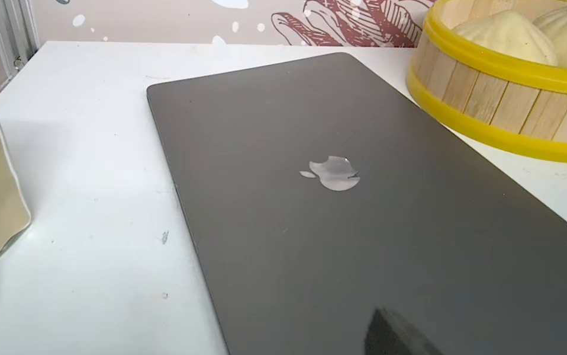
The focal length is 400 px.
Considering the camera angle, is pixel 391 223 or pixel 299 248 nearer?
pixel 299 248

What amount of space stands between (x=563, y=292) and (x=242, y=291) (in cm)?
15.8

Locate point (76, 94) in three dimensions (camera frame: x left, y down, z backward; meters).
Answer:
(0.200, -0.073, -0.350)

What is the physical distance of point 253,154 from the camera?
301mm

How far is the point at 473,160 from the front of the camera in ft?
1.064

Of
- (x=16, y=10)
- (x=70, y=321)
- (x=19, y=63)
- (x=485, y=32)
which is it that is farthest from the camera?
(x=19, y=63)

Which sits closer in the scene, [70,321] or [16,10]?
[70,321]

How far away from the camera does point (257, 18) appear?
471mm

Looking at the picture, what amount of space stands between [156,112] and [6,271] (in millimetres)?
163

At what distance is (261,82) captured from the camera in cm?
37.5

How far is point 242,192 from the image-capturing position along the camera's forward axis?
0.275m

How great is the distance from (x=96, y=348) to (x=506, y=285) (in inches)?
8.33

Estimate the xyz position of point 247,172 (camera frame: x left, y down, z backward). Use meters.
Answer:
(0.026, -0.004, -0.289)

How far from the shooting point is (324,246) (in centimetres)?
25.4

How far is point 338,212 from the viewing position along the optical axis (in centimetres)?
27.3

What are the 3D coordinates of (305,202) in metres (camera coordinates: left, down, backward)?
(-0.011, 0.014, -0.276)

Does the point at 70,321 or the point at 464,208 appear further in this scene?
the point at 464,208

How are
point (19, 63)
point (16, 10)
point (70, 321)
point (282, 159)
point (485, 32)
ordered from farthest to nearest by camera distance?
1. point (19, 63)
2. point (16, 10)
3. point (485, 32)
4. point (282, 159)
5. point (70, 321)

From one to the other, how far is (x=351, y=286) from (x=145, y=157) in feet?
0.542

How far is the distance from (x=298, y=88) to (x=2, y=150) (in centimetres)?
25.4

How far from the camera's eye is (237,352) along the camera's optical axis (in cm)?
20.4

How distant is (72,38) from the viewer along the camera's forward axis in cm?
45.0

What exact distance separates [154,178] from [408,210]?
0.166 metres
